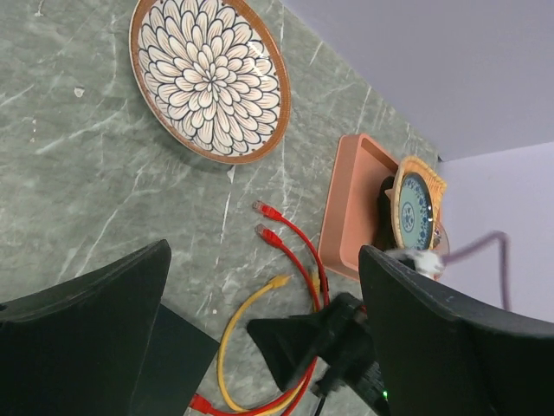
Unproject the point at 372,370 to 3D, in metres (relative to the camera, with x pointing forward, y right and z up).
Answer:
(0.279, 0.080, -0.133)

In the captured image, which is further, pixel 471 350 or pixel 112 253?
pixel 112 253

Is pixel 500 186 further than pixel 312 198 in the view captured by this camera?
Yes

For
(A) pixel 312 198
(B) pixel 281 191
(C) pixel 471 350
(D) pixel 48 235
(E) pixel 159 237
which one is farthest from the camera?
(A) pixel 312 198

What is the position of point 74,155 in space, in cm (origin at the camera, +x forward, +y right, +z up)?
(29.7, -17.8, 4.8)

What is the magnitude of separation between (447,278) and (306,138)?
0.541 metres

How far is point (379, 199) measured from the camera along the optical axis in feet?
1.955

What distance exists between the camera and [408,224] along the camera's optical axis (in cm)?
58.9

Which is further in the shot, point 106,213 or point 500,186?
point 500,186

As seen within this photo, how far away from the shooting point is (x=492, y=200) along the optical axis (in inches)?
30.69

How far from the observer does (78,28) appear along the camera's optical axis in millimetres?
308

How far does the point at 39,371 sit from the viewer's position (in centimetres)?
6.9

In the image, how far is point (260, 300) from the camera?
1.394 ft

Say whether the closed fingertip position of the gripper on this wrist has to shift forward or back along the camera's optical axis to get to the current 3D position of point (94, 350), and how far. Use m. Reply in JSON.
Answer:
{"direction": "back", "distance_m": 0.060}

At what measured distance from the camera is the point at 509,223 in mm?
742

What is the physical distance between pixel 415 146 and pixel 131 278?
77.9 cm

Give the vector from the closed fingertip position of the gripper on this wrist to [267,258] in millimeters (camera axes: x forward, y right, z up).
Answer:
(290, -4, -45)

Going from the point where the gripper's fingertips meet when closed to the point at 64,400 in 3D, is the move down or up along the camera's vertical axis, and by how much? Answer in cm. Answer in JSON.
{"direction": "down", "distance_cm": 2.7}

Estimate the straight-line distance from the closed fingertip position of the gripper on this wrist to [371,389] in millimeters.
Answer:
201

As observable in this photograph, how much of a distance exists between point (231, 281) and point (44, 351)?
0.332 m

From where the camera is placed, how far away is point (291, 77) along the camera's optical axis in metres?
0.502

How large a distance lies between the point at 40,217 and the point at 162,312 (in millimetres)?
131

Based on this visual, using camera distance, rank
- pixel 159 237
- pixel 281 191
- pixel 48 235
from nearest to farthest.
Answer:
pixel 48 235, pixel 159 237, pixel 281 191

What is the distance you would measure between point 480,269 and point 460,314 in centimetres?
81.3

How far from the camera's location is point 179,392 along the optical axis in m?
0.316

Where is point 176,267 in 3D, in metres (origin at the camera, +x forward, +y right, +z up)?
(0.352, -0.104, -0.059)

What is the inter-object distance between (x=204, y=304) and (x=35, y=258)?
16.6cm
